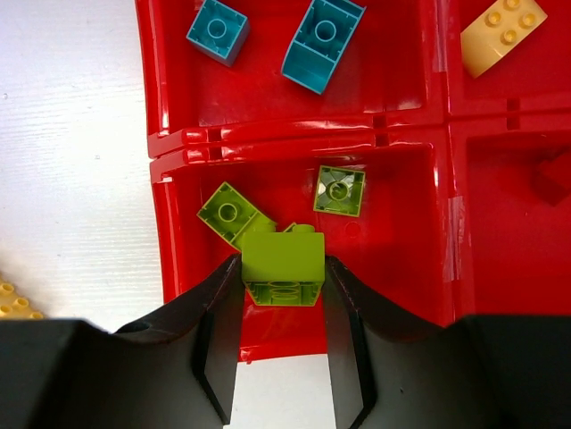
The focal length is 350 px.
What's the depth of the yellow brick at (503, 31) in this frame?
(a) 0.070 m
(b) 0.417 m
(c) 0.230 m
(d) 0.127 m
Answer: c
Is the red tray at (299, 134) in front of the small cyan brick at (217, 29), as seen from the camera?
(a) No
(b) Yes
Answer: b
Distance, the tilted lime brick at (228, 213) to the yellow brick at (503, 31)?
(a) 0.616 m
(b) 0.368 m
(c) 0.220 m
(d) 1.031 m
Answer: c
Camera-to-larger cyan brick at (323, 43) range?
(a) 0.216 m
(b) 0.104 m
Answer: a
